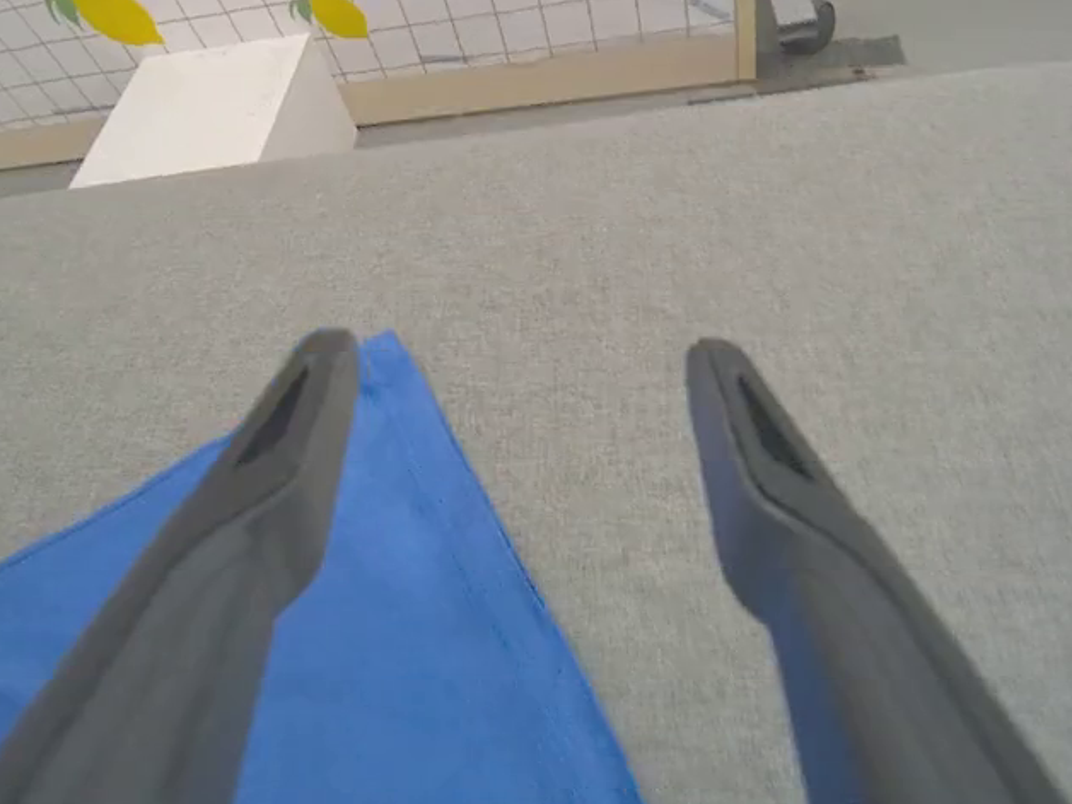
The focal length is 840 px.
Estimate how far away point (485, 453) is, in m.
0.291
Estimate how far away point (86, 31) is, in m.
0.973
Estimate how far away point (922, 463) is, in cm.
25.6
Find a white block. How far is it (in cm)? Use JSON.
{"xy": [227, 106], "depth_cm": 88.6}
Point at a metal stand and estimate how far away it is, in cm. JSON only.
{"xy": [804, 16], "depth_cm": 85.1}
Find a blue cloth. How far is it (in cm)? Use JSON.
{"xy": [432, 775], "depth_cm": 23.0}
